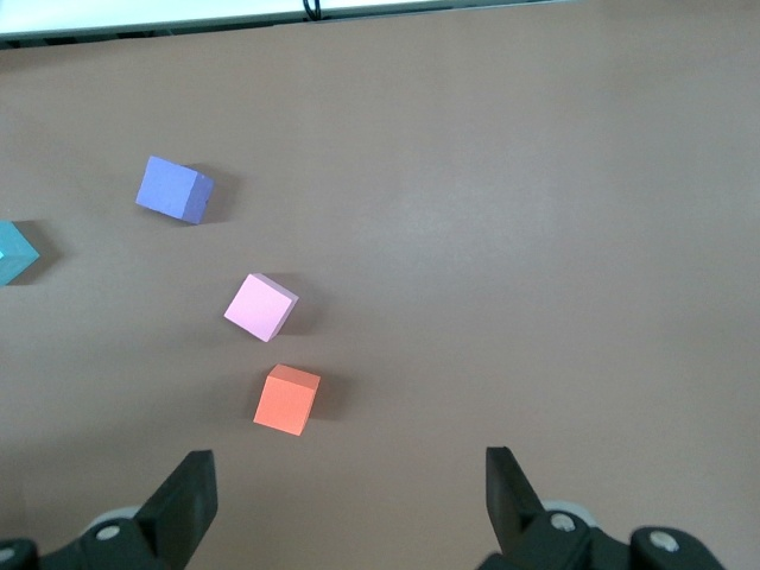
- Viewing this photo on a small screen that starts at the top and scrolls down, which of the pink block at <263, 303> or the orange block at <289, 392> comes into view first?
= the pink block
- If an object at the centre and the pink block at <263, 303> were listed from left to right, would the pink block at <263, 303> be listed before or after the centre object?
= before
